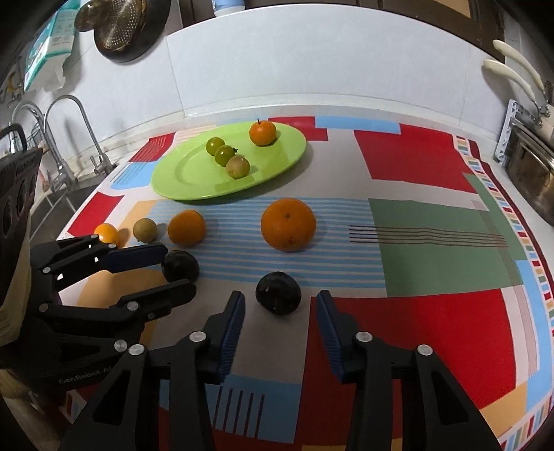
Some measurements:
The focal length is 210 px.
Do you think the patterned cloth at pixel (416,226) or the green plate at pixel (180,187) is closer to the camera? The patterned cloth.
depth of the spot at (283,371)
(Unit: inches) About 4.3 in.
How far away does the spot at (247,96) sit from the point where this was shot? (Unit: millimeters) About 338 mm.
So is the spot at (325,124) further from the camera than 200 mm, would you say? Yes.
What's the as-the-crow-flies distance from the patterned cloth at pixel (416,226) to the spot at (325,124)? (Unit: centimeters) About 24.4 cm.
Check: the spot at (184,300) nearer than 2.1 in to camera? No.
